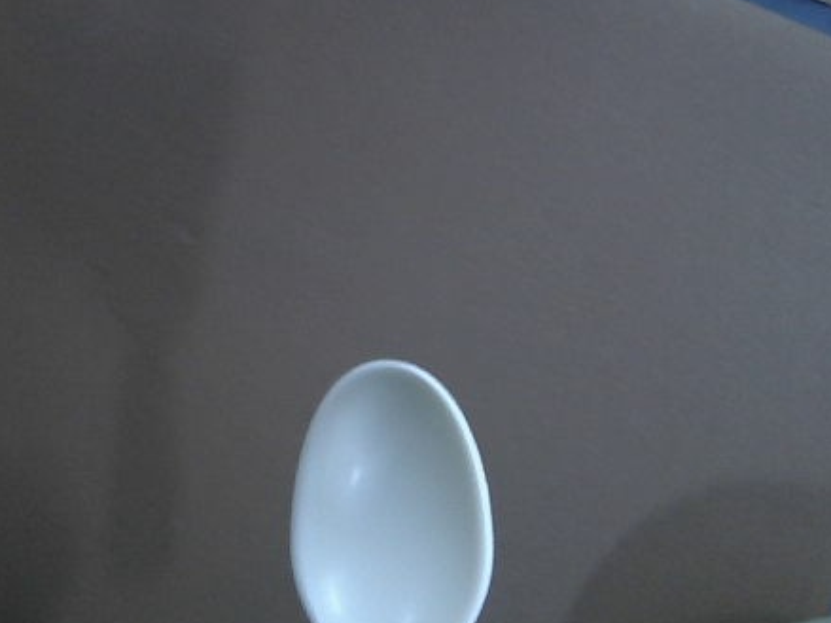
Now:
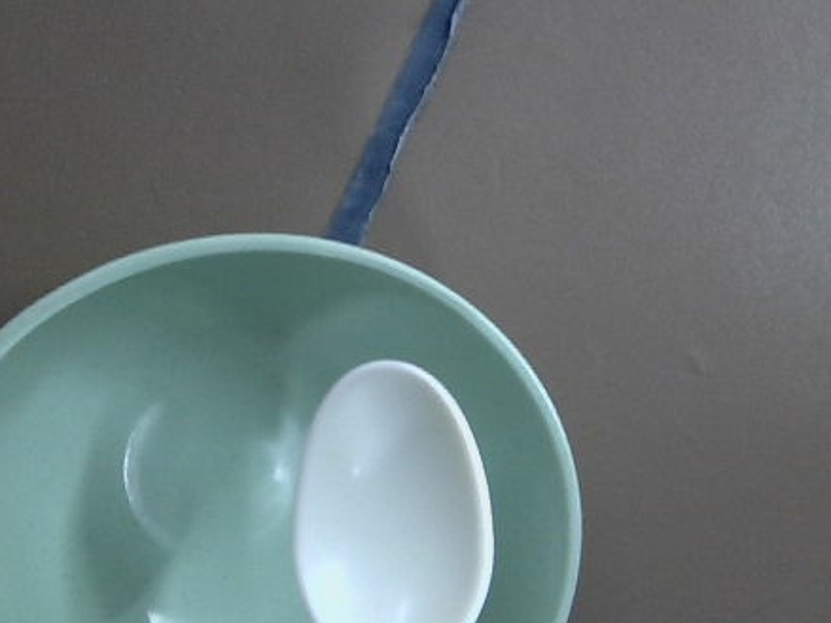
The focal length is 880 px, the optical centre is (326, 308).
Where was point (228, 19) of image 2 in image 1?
[787, 448]
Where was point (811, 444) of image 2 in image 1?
out of view
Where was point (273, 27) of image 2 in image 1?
[816, 449]
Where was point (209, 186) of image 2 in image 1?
[778, 558]
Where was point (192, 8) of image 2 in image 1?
[765, 444]
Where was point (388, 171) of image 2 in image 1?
out of view
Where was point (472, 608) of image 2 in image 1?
moved
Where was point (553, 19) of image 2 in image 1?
out of view
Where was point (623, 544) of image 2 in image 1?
out of view
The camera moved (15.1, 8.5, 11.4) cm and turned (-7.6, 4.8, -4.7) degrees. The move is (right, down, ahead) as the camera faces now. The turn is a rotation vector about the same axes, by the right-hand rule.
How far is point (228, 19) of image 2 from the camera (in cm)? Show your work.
In image 1: (787, 448)
Lens distortion: small
With the camera's turn undone = (787, 448) rotated by (7.6, -4.8, 4.7) degrees = (684, 359)
Disparity in x = 684 - 228 = 456 px
Pixels from centre = 684 - 326 = 358 px
Depth = (focal length * move right - pixels from centre * move ahead) / disparity = (880 * 15.1 - 358 * 11.4) / 456 = (13288 - 4081.2) / 456 = 9206.8 / 456 = 20.2 cm
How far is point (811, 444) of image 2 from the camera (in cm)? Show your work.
In image 1: out of view, so can't triangulate
Estimated depth: about 25.8 cm
